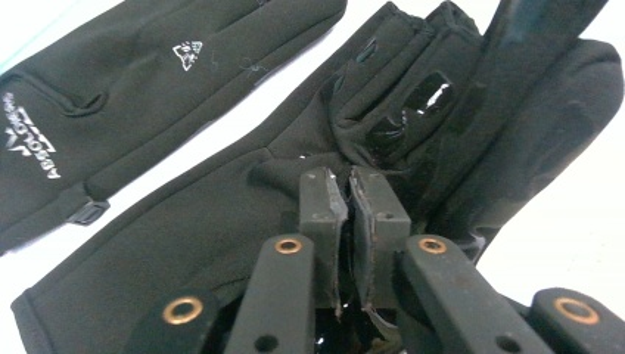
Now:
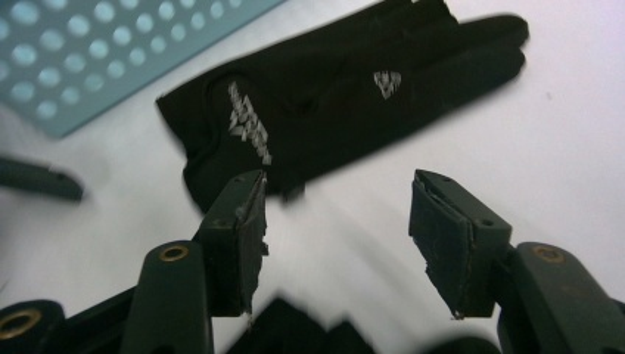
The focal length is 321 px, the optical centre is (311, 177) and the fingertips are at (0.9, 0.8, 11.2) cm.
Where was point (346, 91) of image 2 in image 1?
[141, 72]
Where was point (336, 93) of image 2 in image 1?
[129, 77]
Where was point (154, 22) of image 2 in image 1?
out of view
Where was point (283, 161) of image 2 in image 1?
[71, 171]
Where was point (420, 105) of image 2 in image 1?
[226, 73]
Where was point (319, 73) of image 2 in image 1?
[109, 56]
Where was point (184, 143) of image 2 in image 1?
out of view
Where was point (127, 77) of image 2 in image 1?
out of view
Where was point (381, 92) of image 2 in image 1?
[181, 65]
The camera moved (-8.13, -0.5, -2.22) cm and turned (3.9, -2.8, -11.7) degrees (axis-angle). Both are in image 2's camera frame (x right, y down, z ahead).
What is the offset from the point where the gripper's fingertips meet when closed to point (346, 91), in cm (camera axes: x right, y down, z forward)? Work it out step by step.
Same point in image 1: (141, 72)
Lens distortion: small
Corrected for the turn = (141, 72) rotated by (-3.9, 2.8, 11.7) degrees = (185, 69)
Parallax in x = 185 − 346 = -161 px
Pixels from centre = 185 − 311 = -126 px
Depth = (focal length × move right − pixels from centre × move ahead) ÷ parallax = (321 × (-8.13) − (-126) × (-2.22)) ÷ (-161) = (-2609.73 − 279.72) ÷ (-161) = -2889.45 ÷ (-161) = 17.9 cm
Right of the camera = (x − centre x) × depth ÷ focal length = (346 − 311) × 17.9 ÷ 321 = 2.0 cm
Down from the camera = (y − centre y) × depth ÷ focal length = (91 − 177) × 17.9 ÷ 321 = -4.8 cm
From the fingertips = (right, down, depth) − fingertips = (2.0, -4.8, 17.9) − (0.9, 0.8, 11.2) = (1.1, -5.6, 6.7) cm
Between the fingers? no
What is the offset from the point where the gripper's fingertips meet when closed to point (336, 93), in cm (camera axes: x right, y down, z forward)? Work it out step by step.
Same point in image 1: (129, 77)
Lens distortion: small
Corrected for the turn = (129, 77) rotated by (-3.9, 2.8, 11.7) degrees = (173, 71)
Parallax in x = 173 − 336 = -163 px
Pixels from centre = 173 − 311 = -138 px
Depth = (focal length × move right − pixels from centre × move ahead) ÷ parallax = (321 × (-8.13) − (-138) × (-2.22)) ÷ (-163) = (-2609.73 − 306.36) ÷ (-163) = -2916.09 ÷ (-163) = 17.9 cm
Right of the camera = (x − centre x) × depth ÷ focal length = (336 − 311) × 17.9 ÷ 321 = 1.4 cm
Down from the camera = (y − centre y) × depth ÷ focal length = (93 − 177) × 17.9 ÷ 321 = -4.7 cm
From the fingertips = (right, down, depth) − fingertips = (1.4, -4.7, 17.9) − (0.9, 0.8, 11.2) = (0.5, -5.5, 6.7) cm
Between the fingers? no
